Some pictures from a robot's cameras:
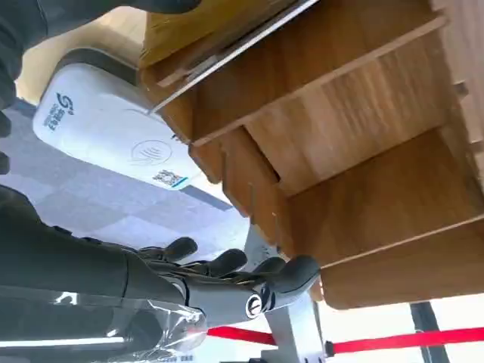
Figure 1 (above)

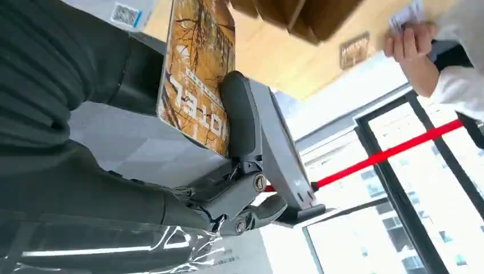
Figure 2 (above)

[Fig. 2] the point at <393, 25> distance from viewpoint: 45.6 cm.
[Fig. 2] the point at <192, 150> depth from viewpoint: 271.3 cm.
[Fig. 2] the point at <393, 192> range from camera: 271.9 cm.
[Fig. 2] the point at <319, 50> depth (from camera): 45.9 cm.
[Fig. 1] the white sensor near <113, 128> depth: 20.7 cm.
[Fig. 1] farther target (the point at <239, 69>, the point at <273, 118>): The point at <273, 118>.
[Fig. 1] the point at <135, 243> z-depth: 263.7 cm.
